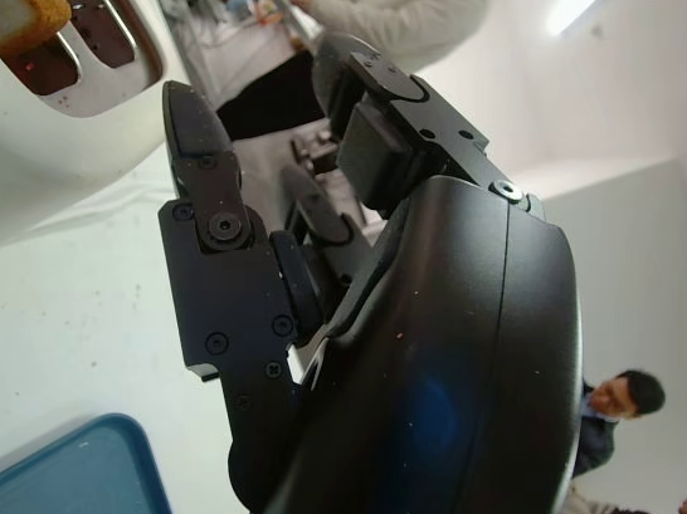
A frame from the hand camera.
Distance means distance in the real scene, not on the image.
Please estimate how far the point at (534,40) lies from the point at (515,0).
~389 millimeters.
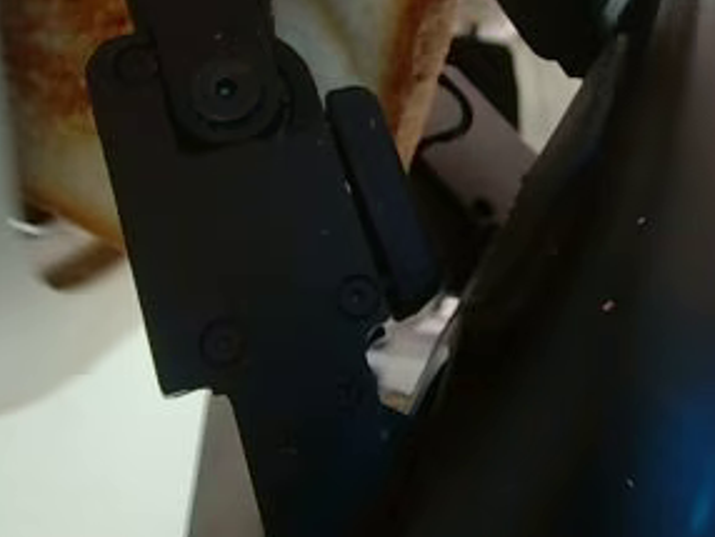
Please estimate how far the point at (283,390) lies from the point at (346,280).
~12 millimeters.
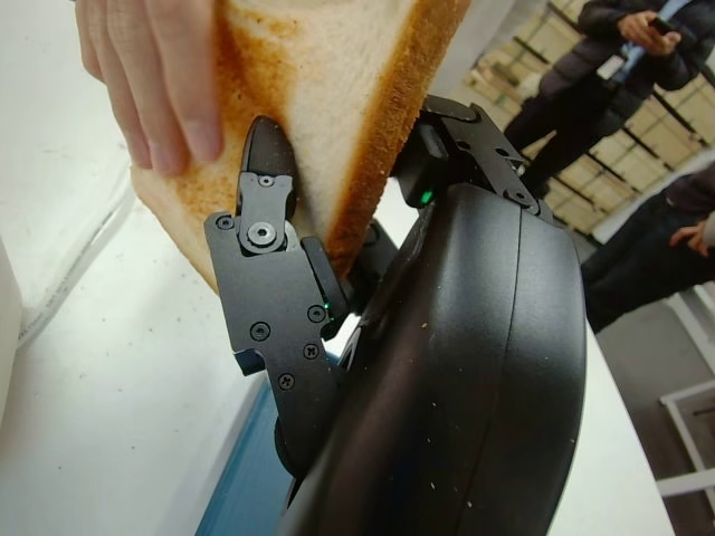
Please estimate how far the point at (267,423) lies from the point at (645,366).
~2406 millimeters.
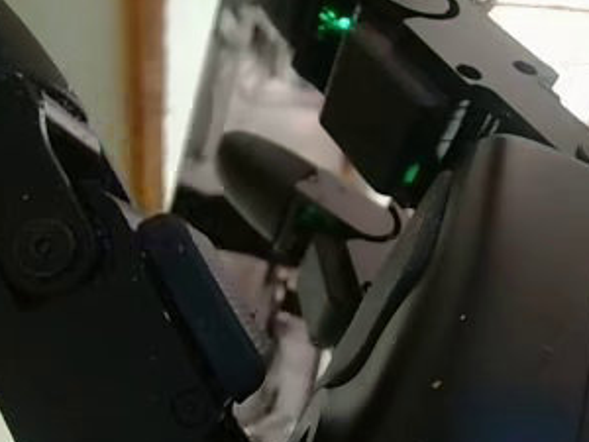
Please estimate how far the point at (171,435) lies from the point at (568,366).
~45 millimeters.
